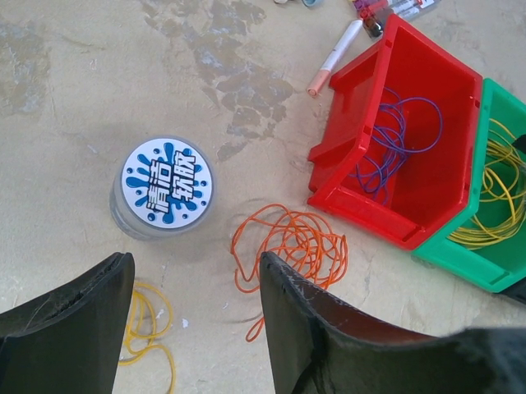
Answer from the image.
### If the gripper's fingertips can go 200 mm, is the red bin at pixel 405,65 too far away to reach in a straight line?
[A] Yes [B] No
[A]

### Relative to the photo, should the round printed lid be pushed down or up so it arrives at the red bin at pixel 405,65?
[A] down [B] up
[B]

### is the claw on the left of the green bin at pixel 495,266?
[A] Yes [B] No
[A]

